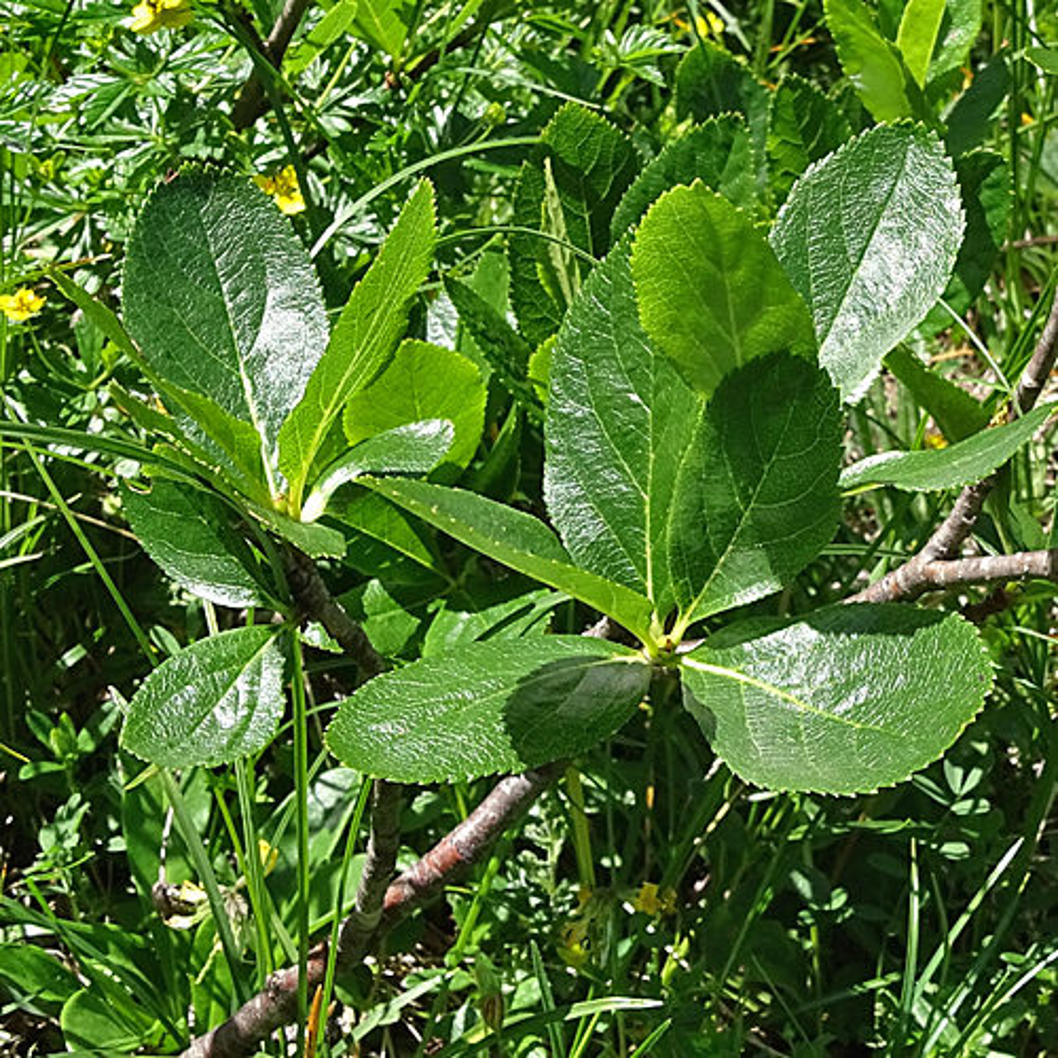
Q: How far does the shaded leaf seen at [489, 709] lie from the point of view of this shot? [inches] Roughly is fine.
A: approx. 14in
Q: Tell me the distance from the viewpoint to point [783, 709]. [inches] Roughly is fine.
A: approx. 13in
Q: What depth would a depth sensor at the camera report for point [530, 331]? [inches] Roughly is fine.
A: approx. 17in
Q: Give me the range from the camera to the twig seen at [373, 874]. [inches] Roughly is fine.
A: approx. 16in
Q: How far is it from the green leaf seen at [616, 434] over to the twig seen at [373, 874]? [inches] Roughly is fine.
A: approx. 4in
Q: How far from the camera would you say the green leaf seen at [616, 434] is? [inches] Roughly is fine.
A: approx. 14in
